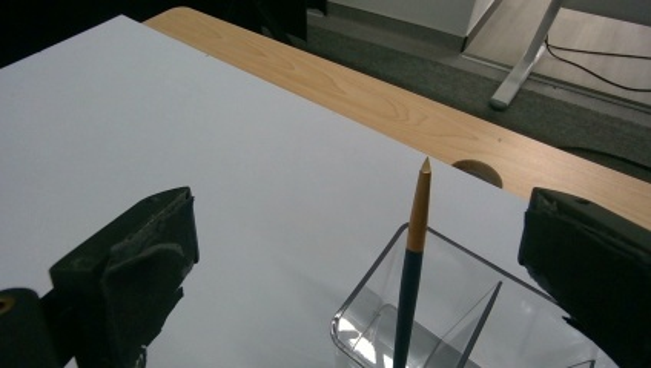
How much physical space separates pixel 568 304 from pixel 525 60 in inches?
62.36

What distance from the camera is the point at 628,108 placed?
124.6cm

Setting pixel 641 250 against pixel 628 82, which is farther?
pixel 628 82

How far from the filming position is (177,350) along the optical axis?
0.688 feet

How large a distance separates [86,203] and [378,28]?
1662 millimetres

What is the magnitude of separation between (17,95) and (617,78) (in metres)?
1.84

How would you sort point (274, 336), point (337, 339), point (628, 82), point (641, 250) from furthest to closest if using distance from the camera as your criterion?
point (628, 82) > point (274, 336) > point (337, 339) > point (641, 250)

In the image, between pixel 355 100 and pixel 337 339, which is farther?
pixel 355 100

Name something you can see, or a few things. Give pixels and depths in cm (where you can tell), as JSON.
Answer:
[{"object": "pencil", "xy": [413, 253], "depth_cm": 13.9}, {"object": "clear plastic holder", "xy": [453, 325]}, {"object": "wooden table", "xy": [398, 108], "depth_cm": 37.5}]

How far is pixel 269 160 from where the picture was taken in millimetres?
306

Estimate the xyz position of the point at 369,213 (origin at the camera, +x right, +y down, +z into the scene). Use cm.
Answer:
(3.5, 2.4, 26.7)

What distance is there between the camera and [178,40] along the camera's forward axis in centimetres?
48.6

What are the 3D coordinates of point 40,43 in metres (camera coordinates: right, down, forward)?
(-0.711, -0.351, 0.830)

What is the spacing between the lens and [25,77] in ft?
1.32

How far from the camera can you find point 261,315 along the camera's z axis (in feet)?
0.72

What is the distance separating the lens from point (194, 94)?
14.64 inches

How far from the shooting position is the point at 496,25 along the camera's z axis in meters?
1.63

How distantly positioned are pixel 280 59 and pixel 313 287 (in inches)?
12.81
